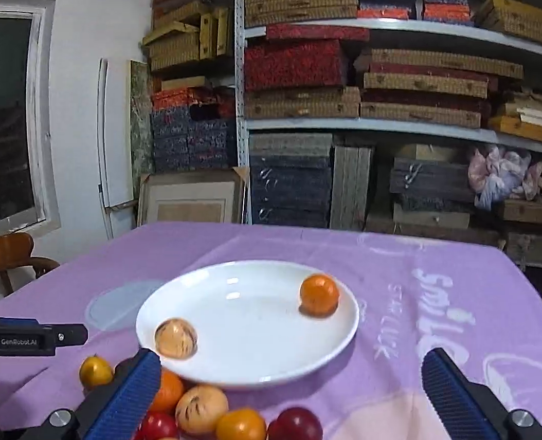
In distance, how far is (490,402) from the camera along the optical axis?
0.060 m

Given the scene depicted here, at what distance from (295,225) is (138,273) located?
41.04 inches

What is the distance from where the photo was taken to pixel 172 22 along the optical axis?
1460 mm

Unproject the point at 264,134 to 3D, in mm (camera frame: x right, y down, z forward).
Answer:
(-36, -411, 1478)

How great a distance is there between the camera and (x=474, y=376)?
0.803 feet

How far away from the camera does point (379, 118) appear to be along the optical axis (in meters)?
1.236

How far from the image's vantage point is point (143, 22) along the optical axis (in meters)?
1.530

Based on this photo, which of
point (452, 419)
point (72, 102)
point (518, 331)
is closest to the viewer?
point (452, 419)

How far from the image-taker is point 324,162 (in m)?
1.395

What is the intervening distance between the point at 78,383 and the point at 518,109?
155.8cm

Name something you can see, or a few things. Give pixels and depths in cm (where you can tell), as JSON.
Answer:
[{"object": "orange", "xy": [319, 294], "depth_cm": 36.2}, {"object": "white plate", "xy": [337, 342]}]

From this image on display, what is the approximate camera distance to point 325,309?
1.178ft

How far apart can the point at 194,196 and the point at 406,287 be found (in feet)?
4.145

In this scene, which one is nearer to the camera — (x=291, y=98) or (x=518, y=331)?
(x=518, y=331)

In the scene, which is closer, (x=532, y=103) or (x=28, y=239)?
(x=28, y=239)

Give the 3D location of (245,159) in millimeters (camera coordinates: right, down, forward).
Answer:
(-127, -296, 1523)

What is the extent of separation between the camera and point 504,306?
36.2cm

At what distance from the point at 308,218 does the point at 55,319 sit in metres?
1.222
